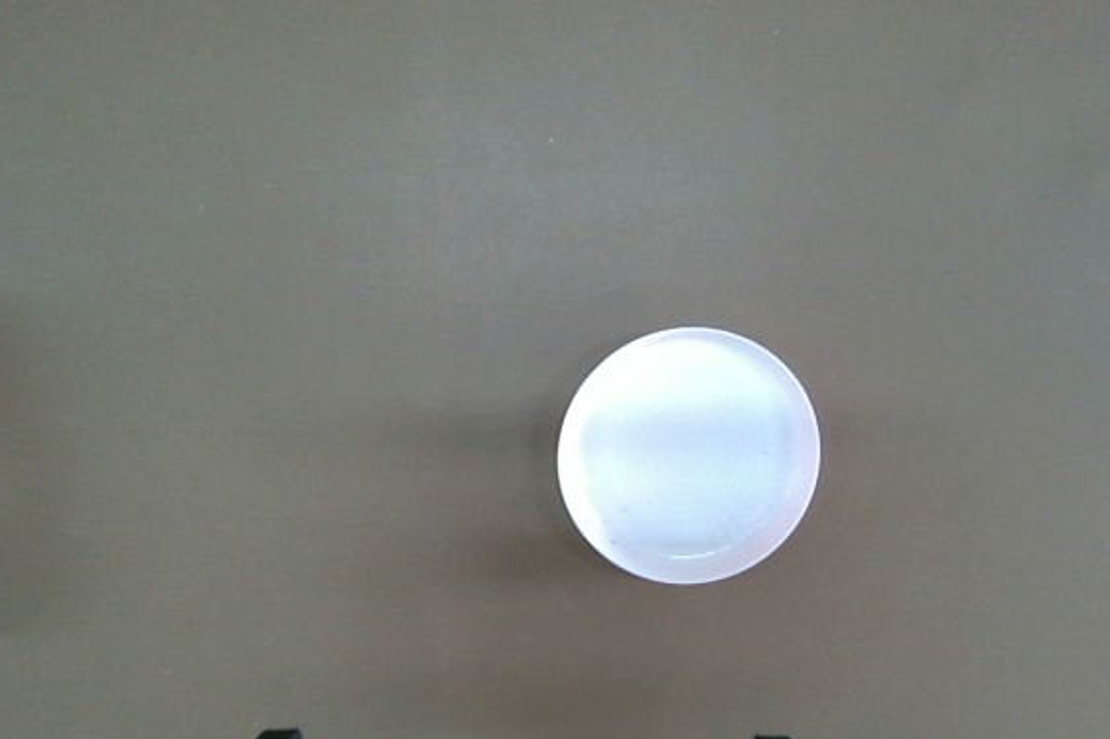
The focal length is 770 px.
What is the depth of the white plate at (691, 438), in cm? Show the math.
True size ≈ 18.5 cm
Opposite edges: (558, 455), (819, 455)
Size in the image = 819 - 558 = 261 px
Depth = focal length × true size / size in the image = 770 × 18.5 / 261 = 54.6 cm
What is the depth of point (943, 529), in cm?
57.0
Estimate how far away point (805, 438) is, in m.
0.541
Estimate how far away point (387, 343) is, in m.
0.536
